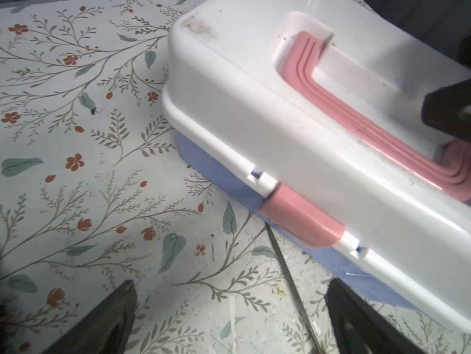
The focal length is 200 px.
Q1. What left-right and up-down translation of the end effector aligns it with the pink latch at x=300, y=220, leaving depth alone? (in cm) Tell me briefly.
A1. Roughly 4.7 cm right and 0.5 cm up.

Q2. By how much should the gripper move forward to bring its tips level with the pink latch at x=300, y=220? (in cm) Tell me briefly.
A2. 4.3 cm ahead.

